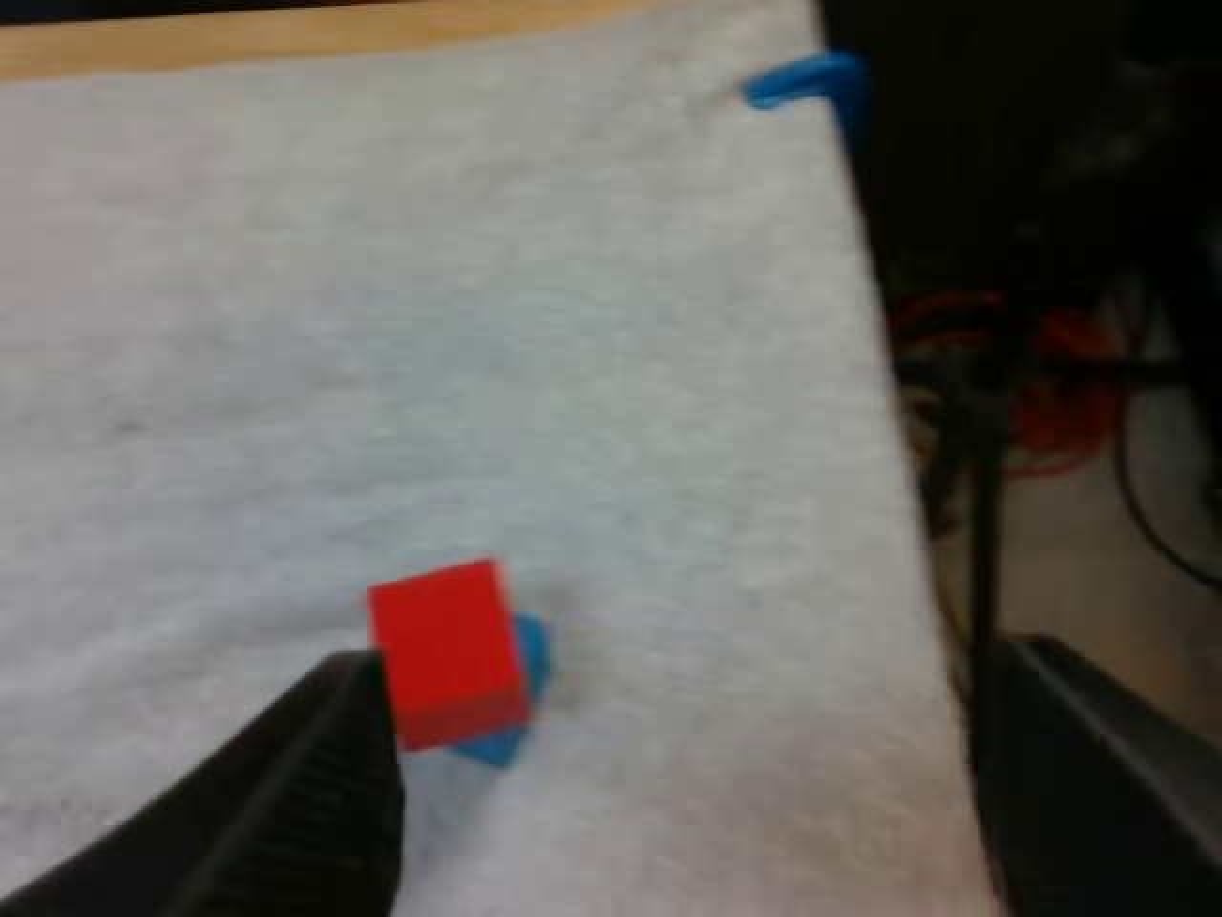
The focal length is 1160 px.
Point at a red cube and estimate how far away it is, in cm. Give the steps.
Position in the image: (443, 625)
Opposite edges: (429, 574), (468, 738)
Size in pixels = sqrt((468 - 429)^2 + (738 - 574)^2) = 169 px
Actual size: about 4.9 cm
Distance = focal length * actual size / size in pixels = 1160 * 4.9 / 169 = 33.6 cm
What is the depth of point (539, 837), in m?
0.378
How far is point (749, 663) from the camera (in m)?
0.409
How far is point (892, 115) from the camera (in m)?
1.117
